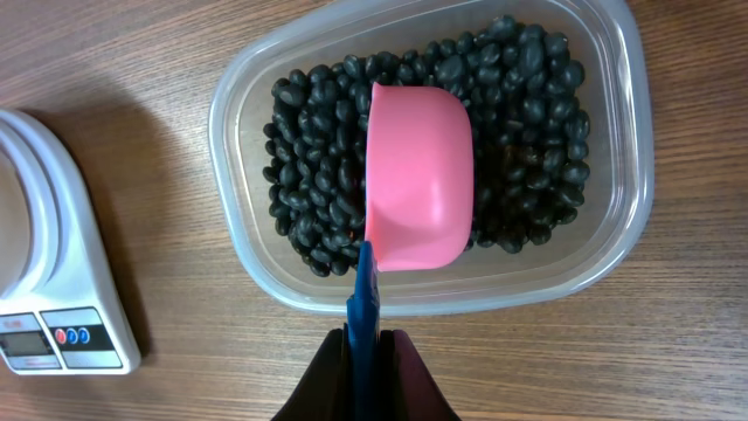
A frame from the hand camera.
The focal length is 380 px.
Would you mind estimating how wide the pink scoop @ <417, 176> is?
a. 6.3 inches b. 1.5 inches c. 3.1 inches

b

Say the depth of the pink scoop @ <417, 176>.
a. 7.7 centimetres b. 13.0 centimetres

b

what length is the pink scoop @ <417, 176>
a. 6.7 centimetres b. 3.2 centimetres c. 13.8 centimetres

a

